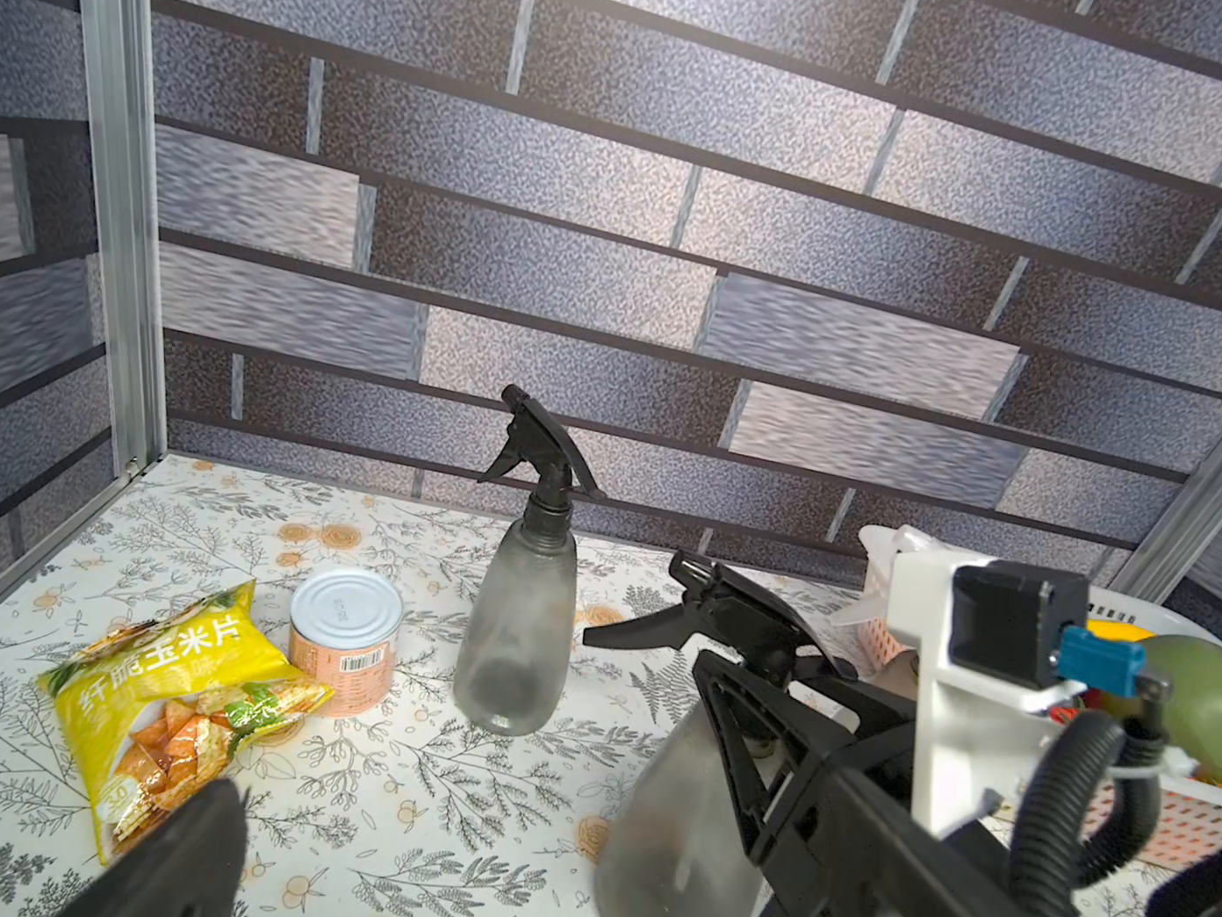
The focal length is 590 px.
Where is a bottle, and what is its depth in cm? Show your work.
Location: (513, 660)
Endpoints: (492, 731), (555, 420)
Size in pixels = √((555 − 492)² + (731 − 420)²) = 317 px
Physical size ≈ 20.7 cm
Depth = focal length × physical size / size in pixels = 590 × 20.7 / 317 = 38.5 cm
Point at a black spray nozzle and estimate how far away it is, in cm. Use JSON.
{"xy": [723, 609], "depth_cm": 26.6}
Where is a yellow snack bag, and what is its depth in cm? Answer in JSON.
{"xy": [185, 685], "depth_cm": 34.2}
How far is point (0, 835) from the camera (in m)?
0.295
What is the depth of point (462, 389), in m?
0.645
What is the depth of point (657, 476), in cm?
69.4
